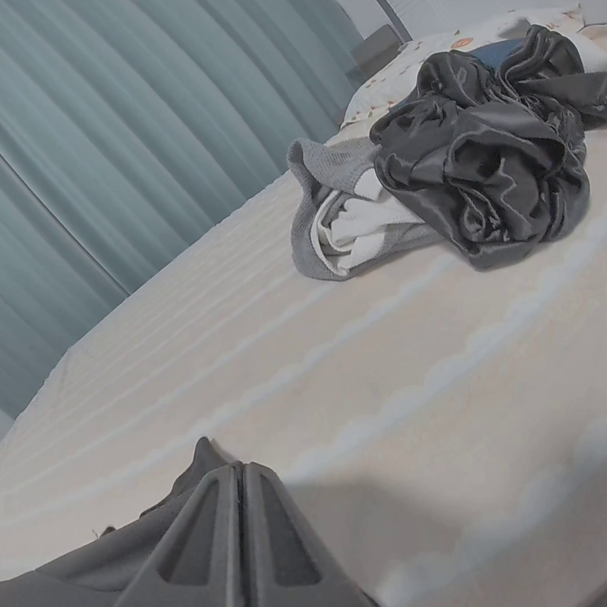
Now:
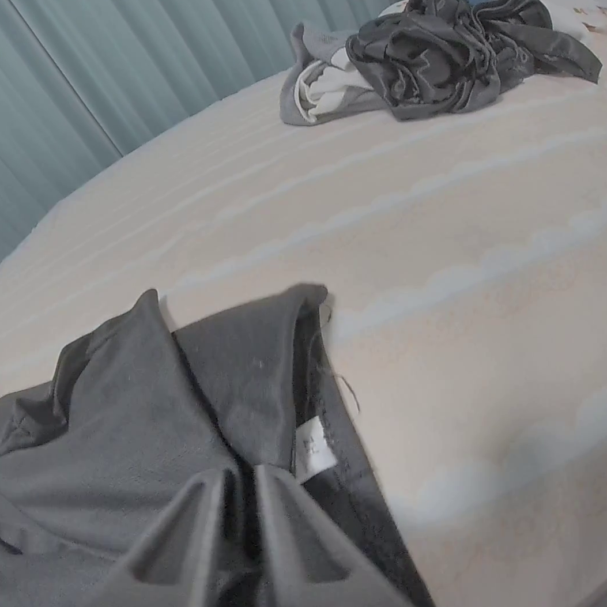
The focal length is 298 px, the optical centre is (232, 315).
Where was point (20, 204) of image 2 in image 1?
[31, 346]
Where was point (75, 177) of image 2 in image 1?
[82, 317]
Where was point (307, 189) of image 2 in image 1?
[392, 451]
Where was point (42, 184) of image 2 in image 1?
[51, 326]
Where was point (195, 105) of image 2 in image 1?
[192, 233]
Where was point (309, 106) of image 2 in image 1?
[337, 255]
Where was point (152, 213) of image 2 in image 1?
[157, 430]
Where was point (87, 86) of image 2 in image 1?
[83, 227]
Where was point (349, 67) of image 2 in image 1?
[383, 196]
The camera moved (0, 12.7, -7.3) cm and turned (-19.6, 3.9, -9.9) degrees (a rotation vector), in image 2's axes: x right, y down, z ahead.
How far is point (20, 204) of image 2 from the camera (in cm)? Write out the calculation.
In image 1: (31, 346)
Lens distortion: too large to triangulate
Depth ~ 163.7 cm
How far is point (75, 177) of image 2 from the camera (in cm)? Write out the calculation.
In image 1: (82, 317)
Lens distortion: too large to triangulate
Depth ~ 152.7 cm
